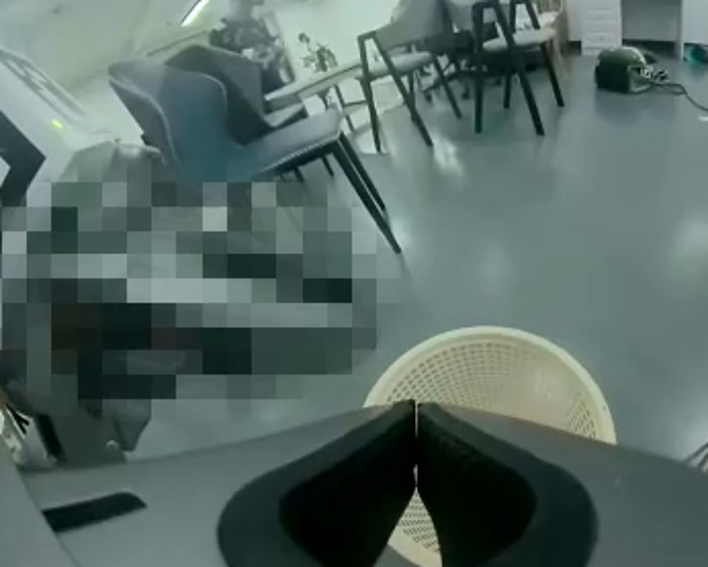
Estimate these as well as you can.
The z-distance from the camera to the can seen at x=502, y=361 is 0.38 m.
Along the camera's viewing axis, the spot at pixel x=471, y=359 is 0.40 m out.
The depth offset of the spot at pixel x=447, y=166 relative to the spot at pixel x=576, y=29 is -0.98 m.
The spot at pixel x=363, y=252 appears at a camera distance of 1.10 m.
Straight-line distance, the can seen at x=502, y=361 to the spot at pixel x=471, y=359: 0.04 m.
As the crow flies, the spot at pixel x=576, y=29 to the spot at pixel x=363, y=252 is 3.92 m.
